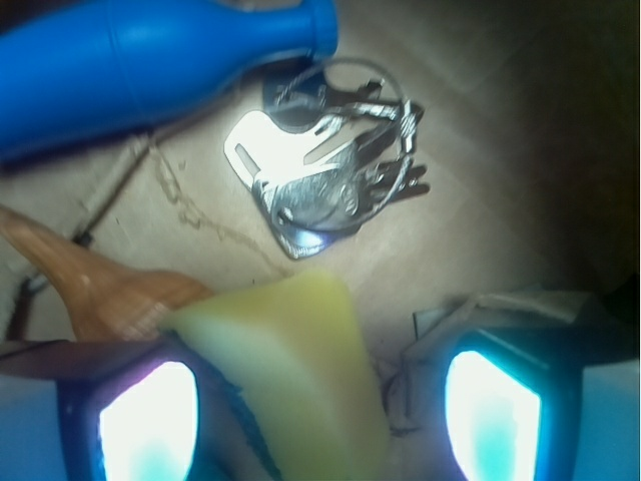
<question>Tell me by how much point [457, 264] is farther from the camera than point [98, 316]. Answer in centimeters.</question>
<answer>2.7cm.</answer>
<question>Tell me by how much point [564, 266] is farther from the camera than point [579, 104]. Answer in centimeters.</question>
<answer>2.0cm.</answer>
